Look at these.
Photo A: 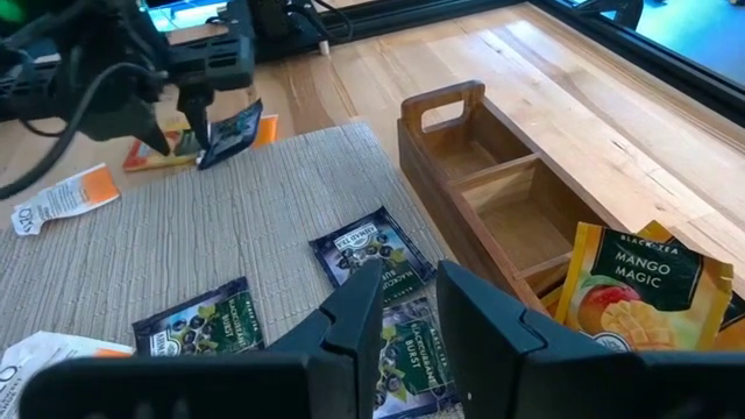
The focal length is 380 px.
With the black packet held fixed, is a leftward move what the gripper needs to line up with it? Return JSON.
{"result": true}
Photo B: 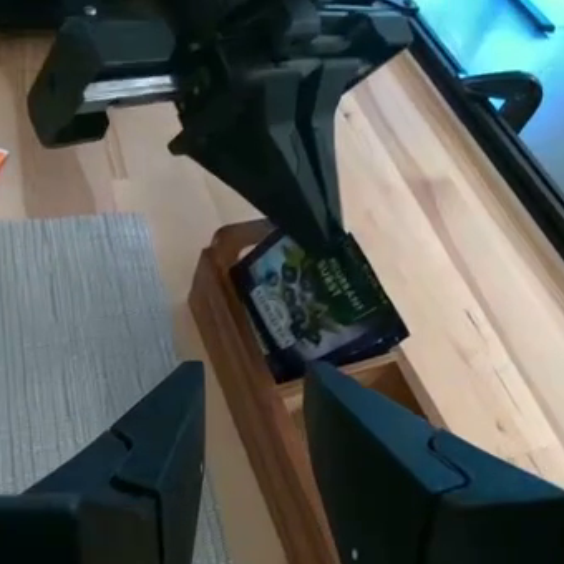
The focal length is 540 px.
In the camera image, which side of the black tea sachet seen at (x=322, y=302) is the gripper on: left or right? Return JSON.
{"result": "left"}
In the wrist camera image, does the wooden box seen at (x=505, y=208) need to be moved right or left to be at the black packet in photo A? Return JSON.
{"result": "left"}
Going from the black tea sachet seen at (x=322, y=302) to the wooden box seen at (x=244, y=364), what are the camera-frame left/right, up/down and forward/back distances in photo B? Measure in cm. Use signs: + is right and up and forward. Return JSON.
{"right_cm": -3.8, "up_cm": -2.8, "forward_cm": -0.9}
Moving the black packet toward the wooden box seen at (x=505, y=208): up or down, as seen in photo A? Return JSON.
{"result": "up"}
